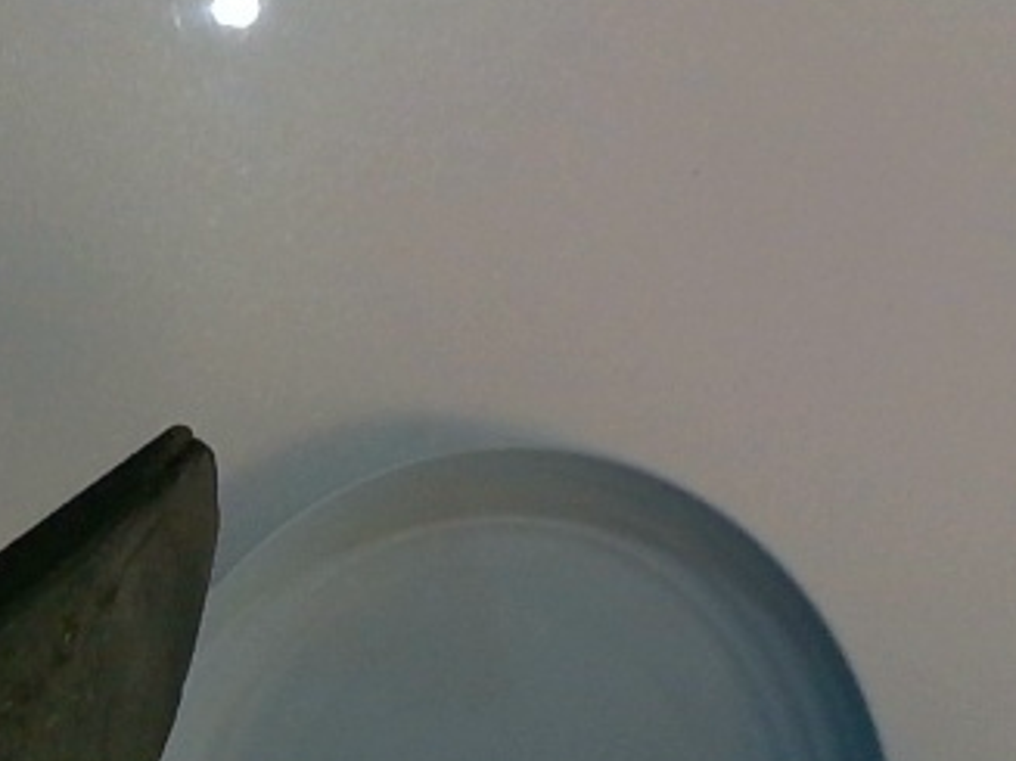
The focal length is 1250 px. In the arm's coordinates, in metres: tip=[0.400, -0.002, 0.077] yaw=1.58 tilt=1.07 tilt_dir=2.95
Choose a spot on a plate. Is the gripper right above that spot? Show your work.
Plate: at (508, 700)
Going straight down, the gripper lands at: (293, 758)
Error right in the picture ≈ 0.052 m
Error up in the picture ≈ 0.017 m
Picture right, in the arm's axes = (cos(yaw), sin(yaw)) = (cos(1.58), sin(1.58)) = (-0.009, 1.000)
Picture up, in the arm's axes = (-sin(yaw), cos(yaw)) = (-1.000, -0.009)
Move = error right × picture right + error up × picture up = 0.052 × (-0.009, 1.000) + 0.017 × (-1.000, -0.009) = (-0.017, 0.052) m
Goal = tip + move = (0.400, -0.002) + (-0.017, 0.052) = (0.383, 0.050) m
Length of the move = √((-0.017)² + 0.052²) = 0.055 m
Lined up (within 0.02 m)? 0.055 ≥ 0.02, so no
